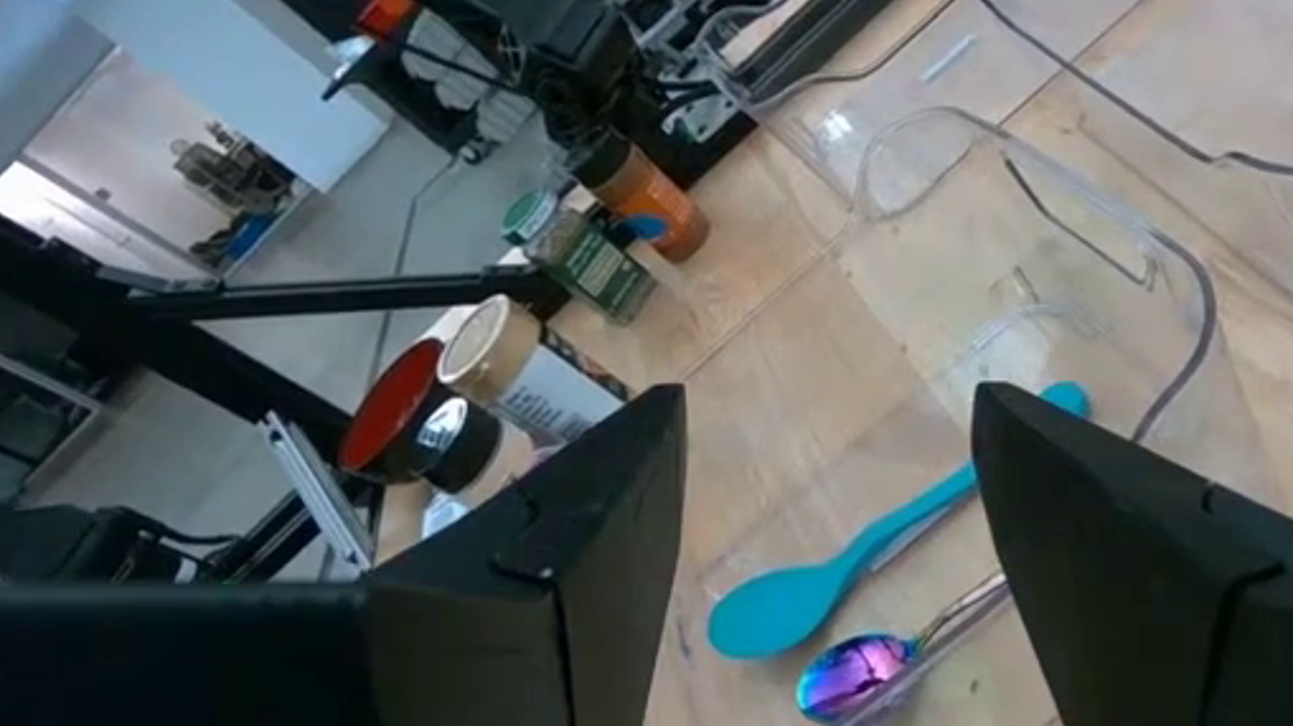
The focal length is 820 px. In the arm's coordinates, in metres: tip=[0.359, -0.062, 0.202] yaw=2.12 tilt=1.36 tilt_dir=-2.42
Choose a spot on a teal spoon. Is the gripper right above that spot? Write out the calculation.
Teal spoon: pixel (859, 564)
Spot straight below the gripper: below the image
Error right in the image ~ -0.107 m
Error up in the image ~ 0.118 m
Image right, in the arm's axes = (cos(yaw), sin(yaw)) = (cos(2.12), sin(2.12)) = (-0.522, 0.853)
Image up, in the arm's axes = (-sin(yaw), cos(yaw)) = (-0.853, -0.522)
Move = error right * image right + error up * image up = -0.107 * (-0.522, 0.853) + 0.118 * (-0.853, -0.522) = (-0.045, -0.153) m
Goal = tip + move = (0.359, -0.062) + (-0.045, -0.153) = (0.314, -0.215) m
Distance to move = sqrt((-0.045)**2 + (-0.153)**2) = 0.159 m
Lined up (within 0.02 m)? 0.159 >= 0.02, so no
